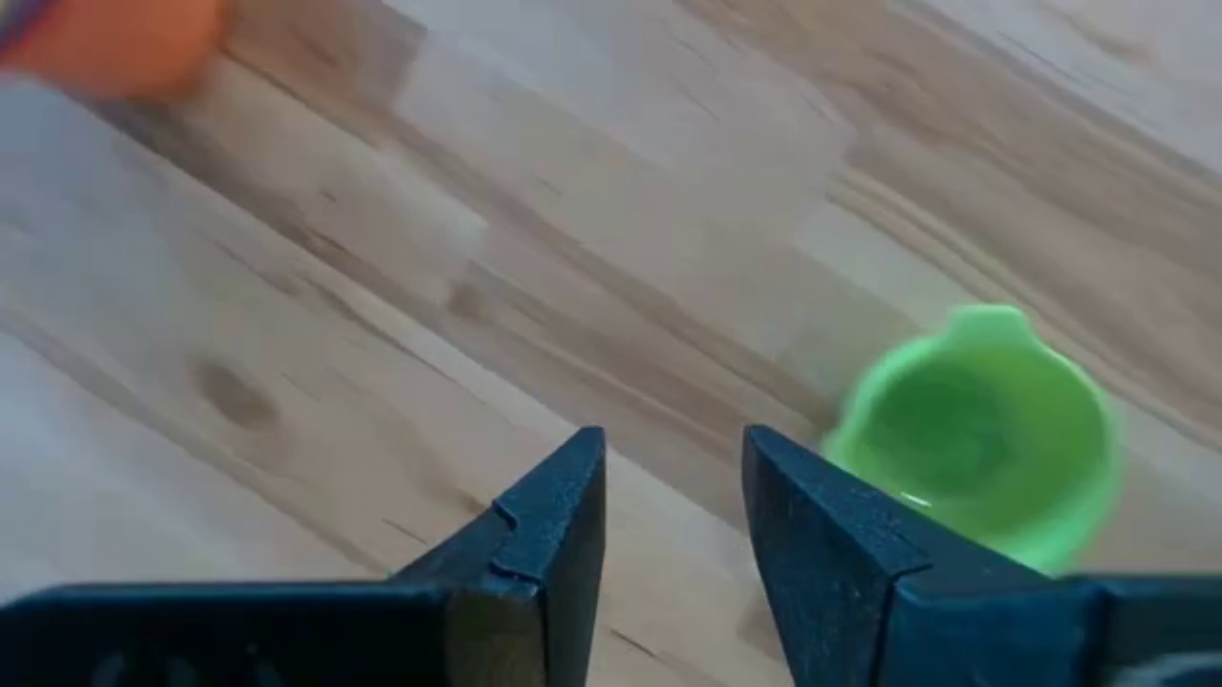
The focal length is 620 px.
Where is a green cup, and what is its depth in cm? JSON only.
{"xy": [978, 428], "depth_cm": 18.7}
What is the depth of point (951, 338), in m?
0.16
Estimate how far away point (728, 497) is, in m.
0.21
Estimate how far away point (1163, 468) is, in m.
0.18
